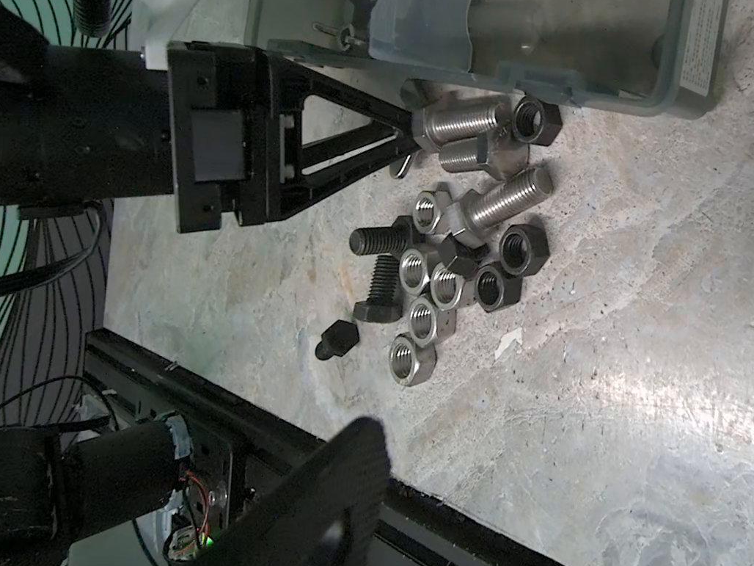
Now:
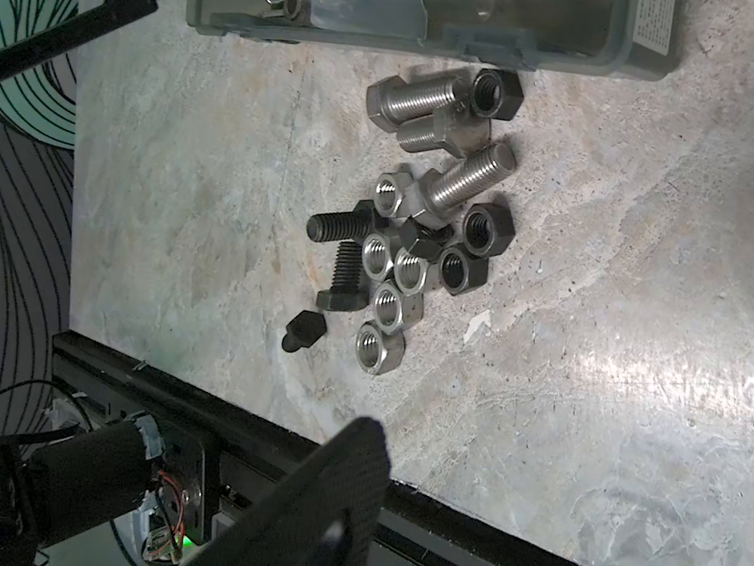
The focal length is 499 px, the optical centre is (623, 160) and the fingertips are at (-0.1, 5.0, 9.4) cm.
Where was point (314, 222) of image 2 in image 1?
[357, 236]
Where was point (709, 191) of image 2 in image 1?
[742, 223]
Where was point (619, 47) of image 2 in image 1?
[666, 92]
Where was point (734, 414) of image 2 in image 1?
out of view
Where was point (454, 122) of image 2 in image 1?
[496, 146]
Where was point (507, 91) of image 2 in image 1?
[547, 118]
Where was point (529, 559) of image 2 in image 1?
out of view
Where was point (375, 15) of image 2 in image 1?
[424, 45]
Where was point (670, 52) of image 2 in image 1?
[709, 92]
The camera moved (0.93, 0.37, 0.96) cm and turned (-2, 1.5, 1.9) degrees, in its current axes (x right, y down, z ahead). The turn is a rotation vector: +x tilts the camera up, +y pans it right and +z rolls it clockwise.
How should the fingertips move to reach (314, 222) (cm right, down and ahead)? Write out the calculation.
In image 1: (357, 236)
Lens distortion: small
With the camera's turn undone = (357, 236) rotated by (2, -1.5, -1.9) degrees = (344, 228)
Shift in x = 344 - 314 = 30 px
Pixels from centre = 344 - 623 = -279 px
Depth = (focal length * move right - pixels from centre * move ahead) / shift = (499 * 0.93 - (-279) * 0.96) / 30 = (464.07 - (-267.84)) / 30 = 731.91 / 30 = 24.4 cm
Right of the camera ~ -15.2 cm
Down from the camera ~ 2.9 cm
Offset = (right, down, depth) - fingertips = (-15.2, 2.9, 24.4) - (-0.1, 5.0, 9.4) = (-15.1, -2.1, 15.0) cm
Is that point where the fingertips would close? no
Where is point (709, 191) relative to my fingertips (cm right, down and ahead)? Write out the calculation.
In image 1: (742, 223)
Lens distortion: small
With the camera's turn undone = (742, 223) rotated by (2, -1.5, -1.9) degrees = (730, 201)
Shift in x = 730 - 709 = 21 px
Pixels from centre = 730 - 623 = 107 px
Depth = (focal length * move right - pixels from centre * move ahead) / shift = (499 * 0.93 - 107 * 0.96) / 21 = (464.07 - 102.72) / 21 = 361.35 / 21 = 17.2 cm
Right of the camera = (x - centre x) * depth / focal length = (709 - 623) * 17.2 / 499 = 3.0 cm
Down from the camera = (y - centre y) * depth / focal length = (191 - 160) * 17.2 / 499 = 1.1 cm
Offset = (right, down, depth) - fingertips = (3.0, 1.1, 17.2) - (-0.1, 5.0, 9.4) = (3.1, -3.9, 7.8) cm
Is that point where the fingertips would close? no
